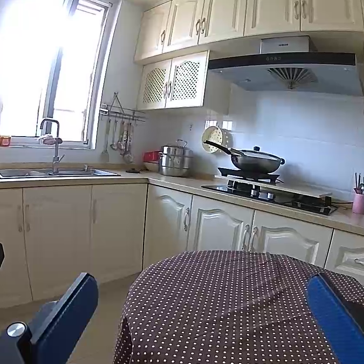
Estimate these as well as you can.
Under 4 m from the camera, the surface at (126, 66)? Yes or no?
yes
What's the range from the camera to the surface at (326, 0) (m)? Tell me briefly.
The camera is separated from the surface at (326, 0) by 1.051 m.
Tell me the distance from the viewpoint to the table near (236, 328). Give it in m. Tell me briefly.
From the lens, the table near (236, 328) is about 0.385 m away.
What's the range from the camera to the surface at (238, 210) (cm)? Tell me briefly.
In this image, the depth of the surface at (238, 210) is roughly 132.3 cm.
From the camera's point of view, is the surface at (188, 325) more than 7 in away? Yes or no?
yes
